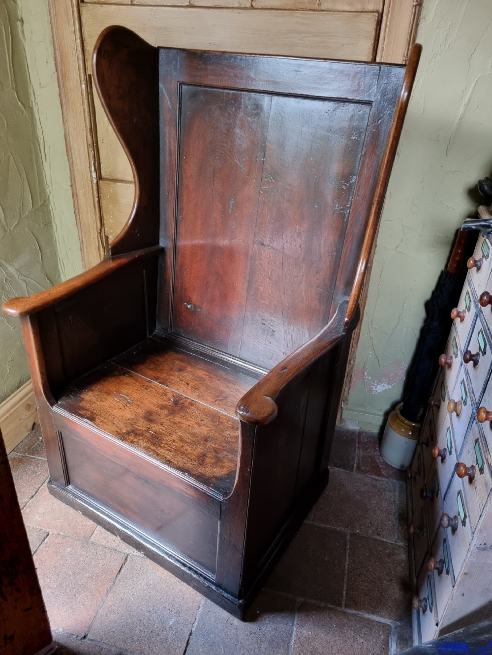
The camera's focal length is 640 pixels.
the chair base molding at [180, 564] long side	0.62 meters
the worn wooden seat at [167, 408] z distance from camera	1.59 meters
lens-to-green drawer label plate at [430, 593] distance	1.46 meters
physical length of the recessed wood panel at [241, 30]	0.77 meters
